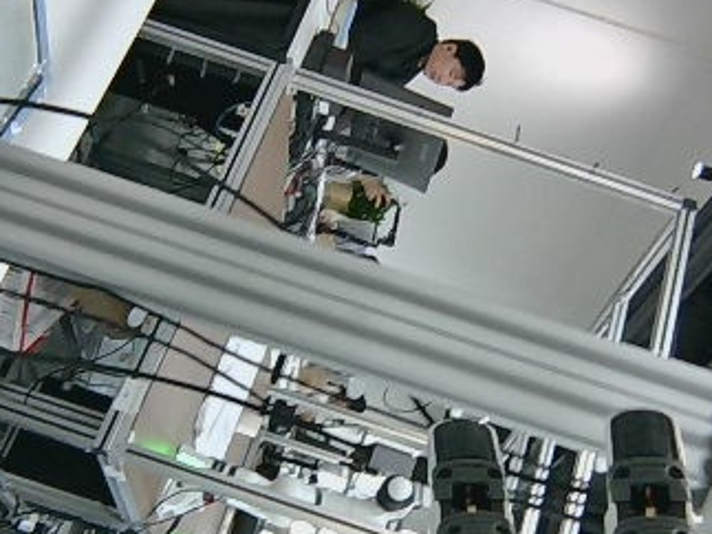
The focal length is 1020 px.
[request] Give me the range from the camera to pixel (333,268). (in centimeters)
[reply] 57.5 centimeters
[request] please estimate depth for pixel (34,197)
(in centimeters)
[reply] 58.2 centimeters
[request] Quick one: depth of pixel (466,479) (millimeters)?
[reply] 286 millimeters
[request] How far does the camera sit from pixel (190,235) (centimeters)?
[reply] 58.1 centimeters
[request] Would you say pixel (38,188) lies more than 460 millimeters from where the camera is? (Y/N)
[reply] Y
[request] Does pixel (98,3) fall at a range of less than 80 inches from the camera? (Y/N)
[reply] Y
